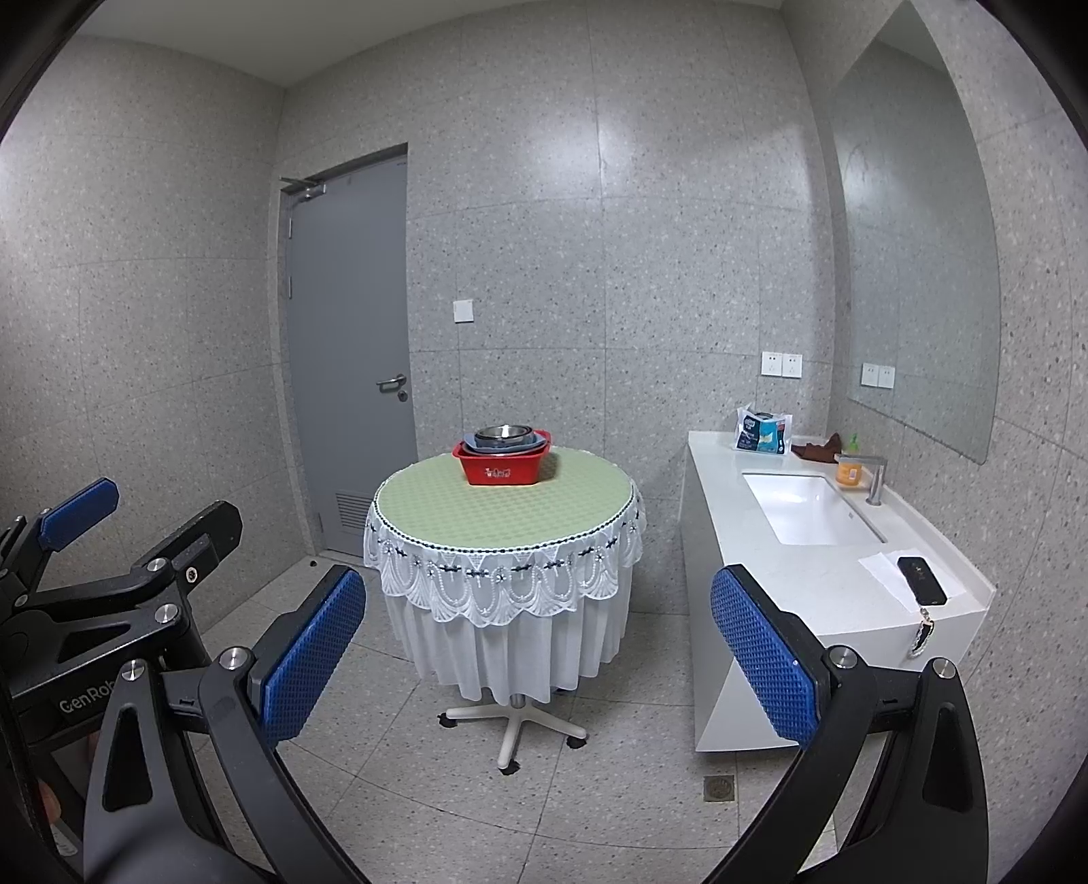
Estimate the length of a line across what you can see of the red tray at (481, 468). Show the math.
Physical span: about 18.4 cm
Edges: (463, 468), (545, 455)
Span in the image = sqrt((545 - 463)^2 + (468 - 455)^2) = 83 px
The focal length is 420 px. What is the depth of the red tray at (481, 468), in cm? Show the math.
Depth = focal length * physical span / span in the image = 420 * 18.4 / 83 = 93.1 cm
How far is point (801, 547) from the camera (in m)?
0.73
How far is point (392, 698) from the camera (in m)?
1.16
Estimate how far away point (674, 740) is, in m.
1.00
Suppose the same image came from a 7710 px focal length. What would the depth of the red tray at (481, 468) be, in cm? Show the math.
Depth = focal length * physical span / span in the image = 7710 * 18.4 / 83 = 1709.2 cm
